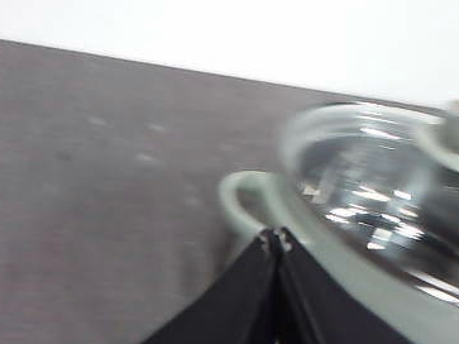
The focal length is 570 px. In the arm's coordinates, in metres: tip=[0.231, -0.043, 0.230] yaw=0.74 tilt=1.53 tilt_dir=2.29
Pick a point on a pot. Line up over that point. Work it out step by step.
Pot: pixel (397, 304)
Going straight down, the gripper lands: below the picture
Error right in the picture ~ 0.091 m
Error up in the picture ~ 0.122 m
Picture right, in the arm's axes = (cos(yaw), sin(yaw)) = (cos(0.74), sin(0.74)) = (0.738, 0.674)
Picture up, in the arm's axes = (-sin(yaw), cos(yaw)) = (-0.674, 0.738)
Move = error right * picture right + error up * picture up = 0.091 * (0.738, 0.674) + 0.122 * (-0.674, 0.738) = (-0.015, 0.151) m
Goal = tip + move = (0.231, -0.043) + (-0.015, 0.151) = (0.216, 0.108) m
Length of the move = sqrt((-0.015)**2 + 0.151**2) = 0.152 m
Lined up already (within 0.02 m)? 0.152 >= 0.02, so no
